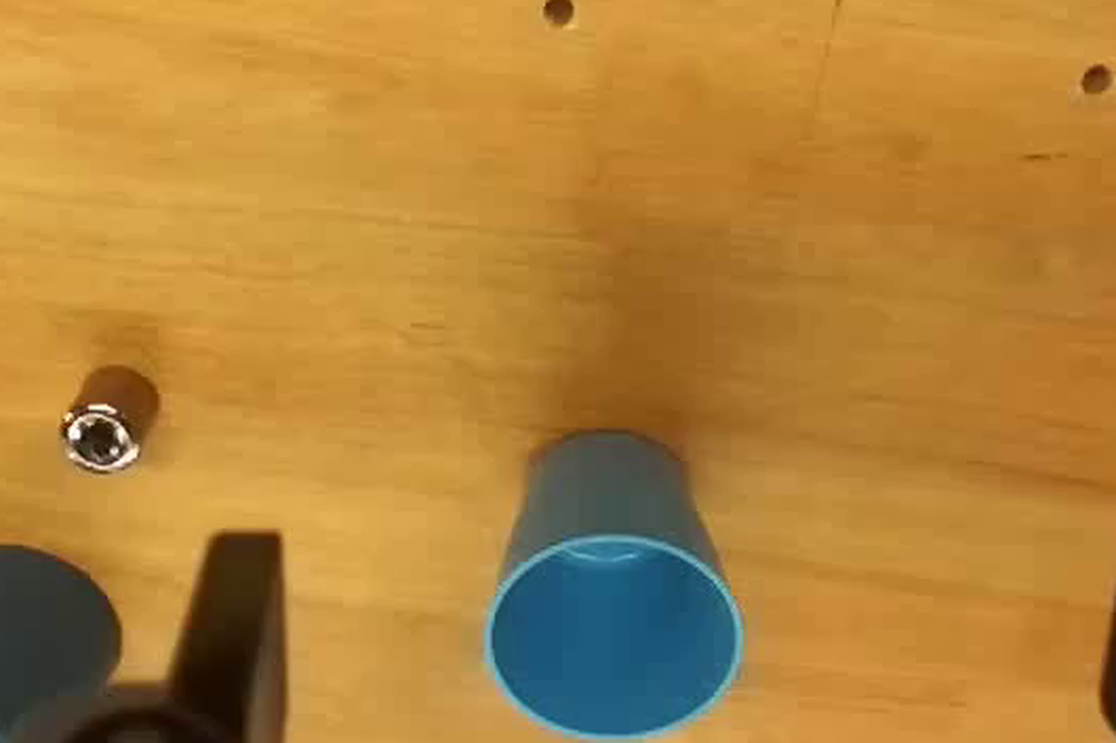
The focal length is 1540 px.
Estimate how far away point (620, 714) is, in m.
0.46
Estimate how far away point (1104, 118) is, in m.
0.46
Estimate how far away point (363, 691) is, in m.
0.59
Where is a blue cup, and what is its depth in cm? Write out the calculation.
Position in the image: (609, 624)
Opposite edges: (584, 738), (667, 451)
Size in the image = √((667 − 584)² + (738 − 451)²) = 299 px
Physical size ≈ 9.9 cm
Distance from the camera = focal length × physical size ÷ size in the image = 1540 × 9.9 ÷ 299 = 51.0 cm
